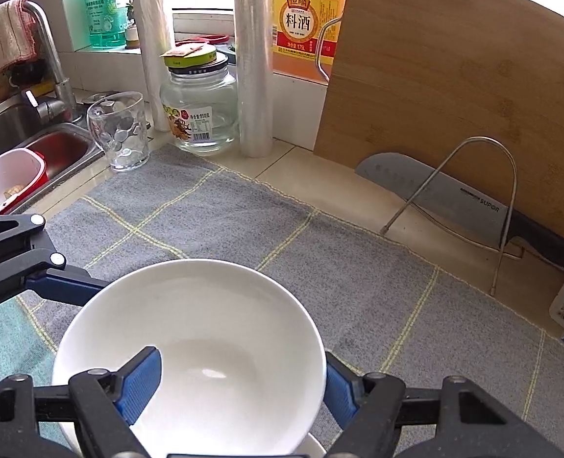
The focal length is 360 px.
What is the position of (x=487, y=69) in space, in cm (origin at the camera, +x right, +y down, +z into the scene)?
(21.1, -16.4, 30.4)

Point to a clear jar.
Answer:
(201,107)

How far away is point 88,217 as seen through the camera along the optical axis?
408 mm

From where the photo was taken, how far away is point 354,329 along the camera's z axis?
1.023ft

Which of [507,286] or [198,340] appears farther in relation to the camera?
[507,286]

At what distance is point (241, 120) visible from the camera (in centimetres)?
49.1

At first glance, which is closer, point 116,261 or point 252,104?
point 116,261

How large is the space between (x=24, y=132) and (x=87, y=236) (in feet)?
2.457

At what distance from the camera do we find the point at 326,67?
45.6 centimetres

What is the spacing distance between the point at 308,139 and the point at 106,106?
0.298 meters

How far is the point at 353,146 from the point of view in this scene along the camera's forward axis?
0.399m

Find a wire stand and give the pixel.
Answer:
(514,169)

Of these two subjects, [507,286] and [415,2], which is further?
[507,286]

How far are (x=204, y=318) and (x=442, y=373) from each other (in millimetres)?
235

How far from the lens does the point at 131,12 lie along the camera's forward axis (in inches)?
24.14

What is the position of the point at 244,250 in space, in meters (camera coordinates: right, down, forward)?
(-0.039, 0.022, 0.377)

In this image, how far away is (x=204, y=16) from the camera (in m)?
0.625

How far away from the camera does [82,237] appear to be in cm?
38.6

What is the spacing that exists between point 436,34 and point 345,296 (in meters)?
0.284

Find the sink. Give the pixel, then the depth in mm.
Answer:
(5, 132), 803 mm
